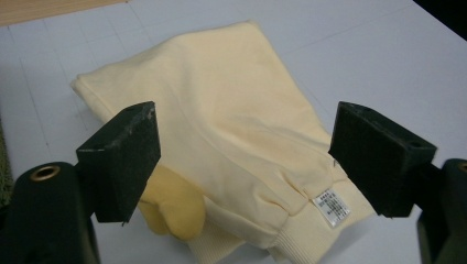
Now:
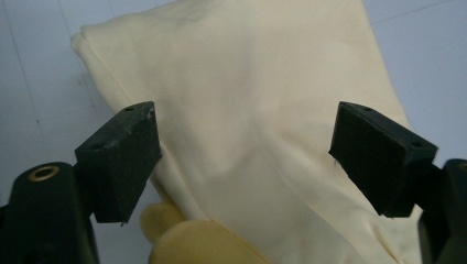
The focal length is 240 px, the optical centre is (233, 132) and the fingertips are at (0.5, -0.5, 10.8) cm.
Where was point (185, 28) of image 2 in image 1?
[143, 63]
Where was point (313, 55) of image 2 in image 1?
[236, 74]
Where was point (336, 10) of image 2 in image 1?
[248, 44]
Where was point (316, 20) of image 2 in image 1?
[235, 51]
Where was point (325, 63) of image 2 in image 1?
[246, 78]
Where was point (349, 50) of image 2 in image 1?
[263, 68]
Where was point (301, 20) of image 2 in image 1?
[224, 53]
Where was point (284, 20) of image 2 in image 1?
[212, 54]
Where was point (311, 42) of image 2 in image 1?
[233, 66]
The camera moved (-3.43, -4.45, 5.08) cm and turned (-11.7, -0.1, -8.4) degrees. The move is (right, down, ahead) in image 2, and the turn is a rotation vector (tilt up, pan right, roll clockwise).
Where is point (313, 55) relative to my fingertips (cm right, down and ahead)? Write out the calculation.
Same point in image 1: (236, 74)
Lens distortion: small
Corrected for the turn = (236, 74) rotated by (11.7, 0.1, 8.4) degrees = (250, 20)
Shift in x = 250 − 313 = -63 px
Pixels from centre = 250 − 233 = 17 px
Depth = (focal length × move right − pixels from centre × move ahead) / shift = (240 × (-3.43) − 17 × 5.08) / (-63) = (-823.2 − 86.36) / (-63) = -909.56 / (-63) = 14.4 cm
Right of the camera = (x − centre x) × depth / focal length = (313 − 233) × 14.4 / 240 = 4.8 cm
Down from the camera = (y − centre y) × depth / focal length = (55 − 132) × 14.4 / 240 = -4.6 cm
From the fingertips = (right, down, depth) − fingertips = (4.8, -4.6, 14.4) − (0.5, -0.5, 10.8) = (4.3, -4.1, 3.6) cm
Between the fingers? no
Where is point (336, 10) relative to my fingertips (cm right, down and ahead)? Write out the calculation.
Same point in image 1: (248, 44)
Lens distortion: small
Corrected for the turn = (248, 44) rotated by (11.7, 0.1, 8.4) degrees = (268, -13)
Shift in x = 268 − 336 = -68 px
Pixels from centre = 268 − 233 = 35 px
Depth = (focal length × move right − pixels from centre × move ahead) / shift = (240 × (-3.43) − 35 × 5.08) / (-68) = (-823.2 − 177.8) / (-68) = -1001 / (-68) = 14.7 cm
Right of the camera ≈ 6.4 cm
Down from the camera ≈ -7.6 cm
From the fingertips = (right, down, depth) − fingertips = (6.4, -7.6, 14.7) − (0.5, -0.5, 10.8) = (5.9, -7.1, 3.9) cm
Between the fingers? no
